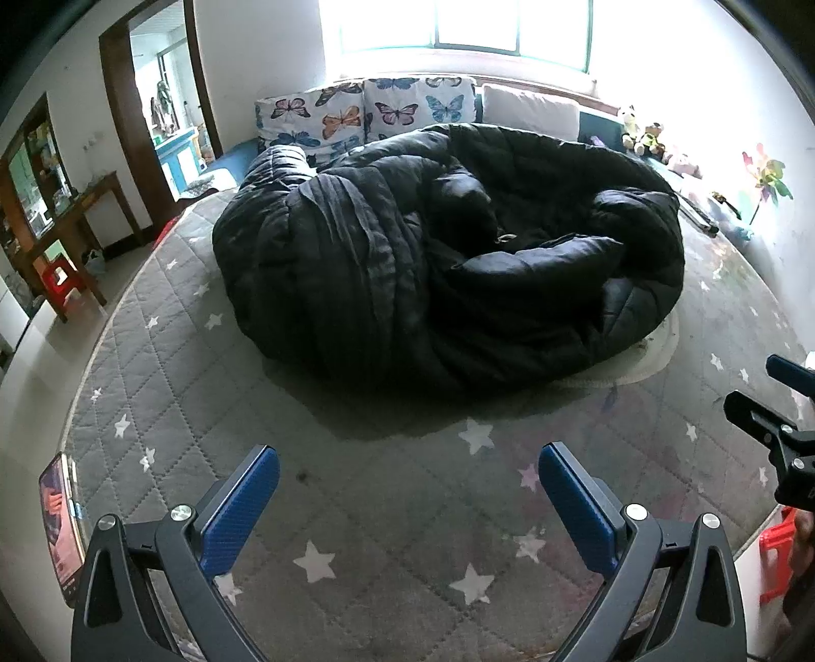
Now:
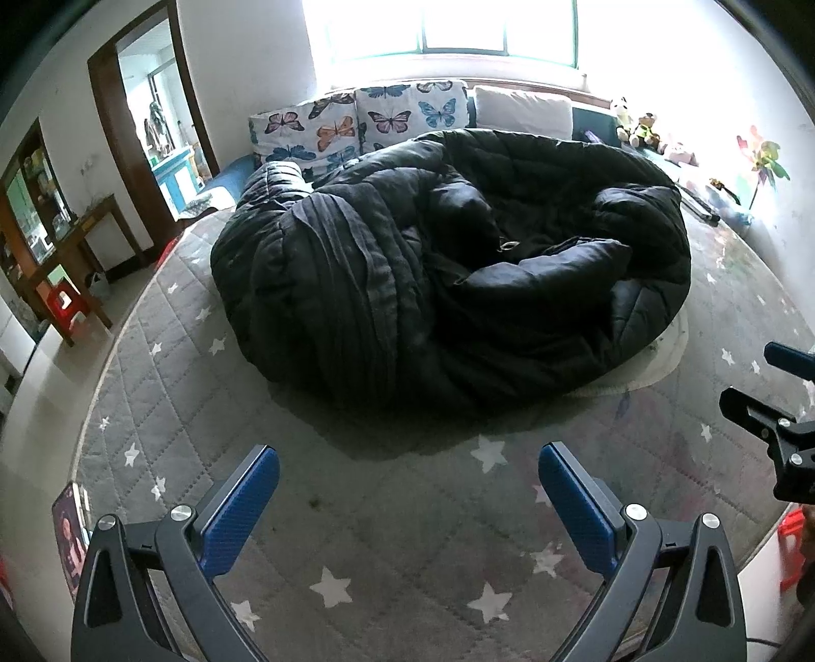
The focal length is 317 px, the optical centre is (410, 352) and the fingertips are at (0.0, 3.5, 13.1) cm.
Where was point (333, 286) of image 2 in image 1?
[335, 262]
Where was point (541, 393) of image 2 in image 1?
[529, 380]
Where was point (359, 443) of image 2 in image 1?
[350, 422]
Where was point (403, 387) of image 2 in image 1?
[396, 370]
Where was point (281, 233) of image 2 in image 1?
[287, 210]
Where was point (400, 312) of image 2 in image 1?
[397, 291]
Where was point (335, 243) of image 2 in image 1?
[339, 221]
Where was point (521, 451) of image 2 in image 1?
[508, 436]
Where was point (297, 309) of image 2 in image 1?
[298, 284]
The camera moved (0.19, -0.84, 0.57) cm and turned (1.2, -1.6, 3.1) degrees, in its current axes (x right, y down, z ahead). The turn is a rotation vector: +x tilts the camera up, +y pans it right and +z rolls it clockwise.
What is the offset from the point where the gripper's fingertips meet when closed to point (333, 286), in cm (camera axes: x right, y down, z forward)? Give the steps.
Same point in image 1: (335, 262)
Lens distortion: too large to triangulate
Depth by eye ≈ 17.5 cm
Right of the camera ≈ -4.4 cm
Down from the camera ≈ -3.8 cm
Offset = (right, down, depth) - fingertips = (-4.4, -3.8, 17.5) - (0.0, 3.5, 13.1) = (-4.4, -7.3, 4.4) cm
Between the fingers? no
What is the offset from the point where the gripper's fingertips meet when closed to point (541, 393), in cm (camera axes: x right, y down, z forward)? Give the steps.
Same point in image 1: (529, 380)
Lens distortion: too large to triangulate
Depth by eye ≈ 19.9 cm
Right of the camera ≈ 8.9 cm
Down from the camera ≈ 2.7 cm
Offset = (right, down, depth) - fingertips = (8.9, 2.7, 19.9) - (0.0, 3.5, 13.1) = (8.9, -0.8, 6.8) cm
Between the fingers? no
